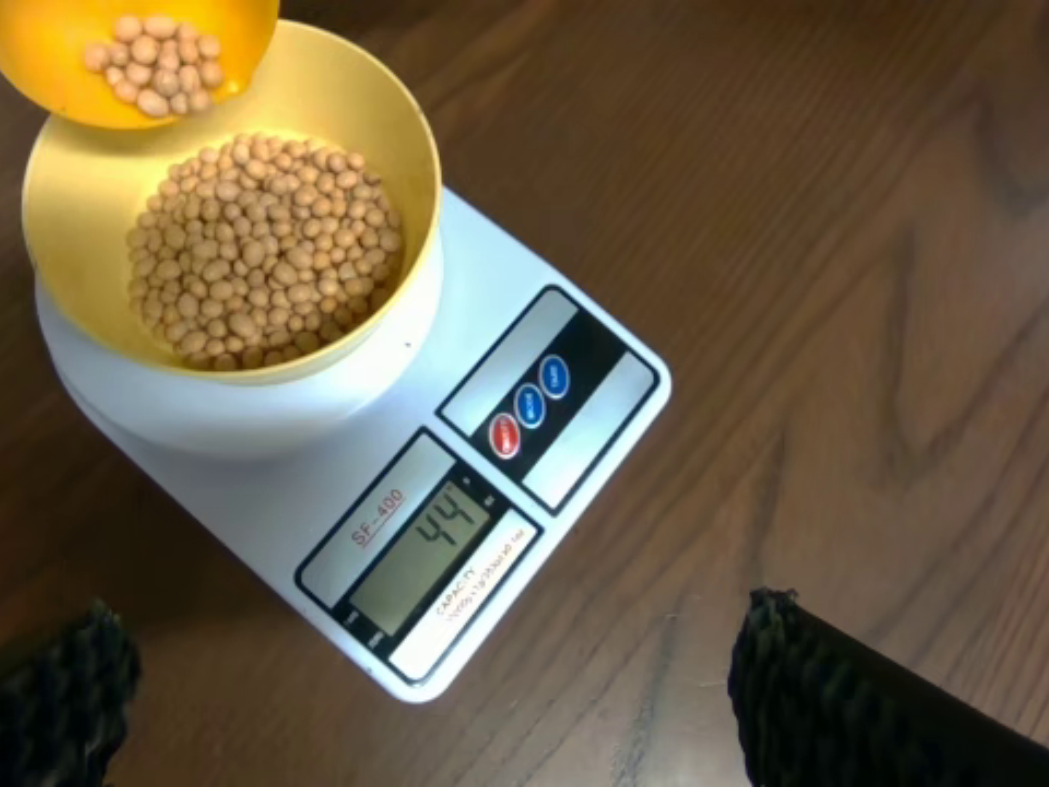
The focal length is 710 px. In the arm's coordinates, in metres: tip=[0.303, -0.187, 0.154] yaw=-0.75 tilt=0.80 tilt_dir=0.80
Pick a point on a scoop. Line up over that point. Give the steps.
Scoop: pixel (130, 64)
Spot straight below the gripper: (426, 647)
Offset right in the image ≈ -0.082 m
Offset up in the image ≈ 0.144 m
Image right, in the arm's axes = (cos(yaw), sin(yaw)) = (cos(-0.75), sin(-0.75)) = (0.732, -0.682)
Image up, in the arm's axes = (-sin(yaw), cos(yaw)) = (0.682, 0.732)
Move = offset right · image right + offset up · image up = -0.082 · (0.732, -0.682) + 0.144 · (0.682, 0.732) = (0.038, 0.161) m
Goal = tip + move = (0.303, -0.187) + (0.038, 0.161) = (0.341, -0.026) m
Length of the move = √(0.038² + 0.161²) = 0.165 m
Lined up already (within 0.02 m)? 0.165 ≥ 0.02, so no
